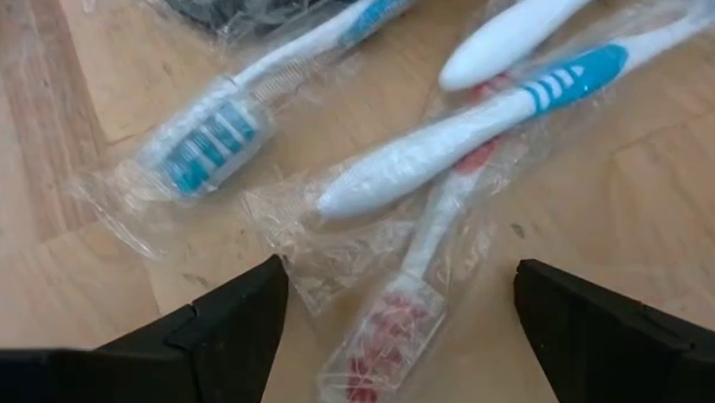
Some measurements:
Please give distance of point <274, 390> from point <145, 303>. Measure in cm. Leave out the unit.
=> 3.9
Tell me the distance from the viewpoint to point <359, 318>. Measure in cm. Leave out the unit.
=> 9.7
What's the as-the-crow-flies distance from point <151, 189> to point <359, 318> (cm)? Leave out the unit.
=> 6.3
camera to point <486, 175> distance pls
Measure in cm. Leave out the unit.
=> 10.2
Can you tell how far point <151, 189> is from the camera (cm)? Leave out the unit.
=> 10.0
